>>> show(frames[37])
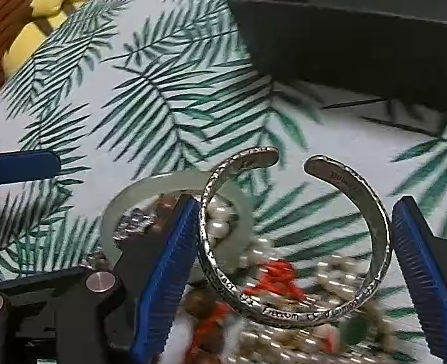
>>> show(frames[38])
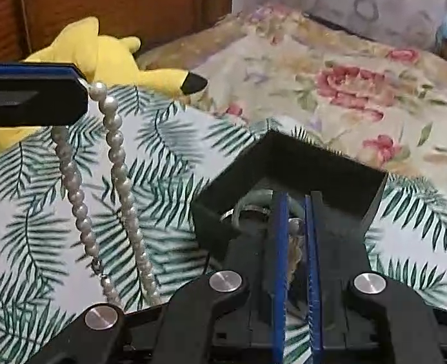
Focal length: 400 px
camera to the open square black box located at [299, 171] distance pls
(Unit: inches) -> 16
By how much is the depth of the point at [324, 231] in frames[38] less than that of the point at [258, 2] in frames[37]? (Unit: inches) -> 3
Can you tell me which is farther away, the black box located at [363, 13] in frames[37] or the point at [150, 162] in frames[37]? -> point at [150, 162] in frames[37]
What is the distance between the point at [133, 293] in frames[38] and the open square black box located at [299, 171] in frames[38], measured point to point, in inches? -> 8
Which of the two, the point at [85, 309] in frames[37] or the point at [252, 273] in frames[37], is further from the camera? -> point at [252, 273] in frames[37]
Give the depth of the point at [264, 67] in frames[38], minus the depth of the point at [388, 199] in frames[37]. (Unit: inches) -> 42
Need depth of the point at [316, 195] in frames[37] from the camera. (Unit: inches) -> 7
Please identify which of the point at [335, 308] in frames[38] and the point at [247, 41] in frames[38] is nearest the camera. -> point at [335, 308] in frames[38]
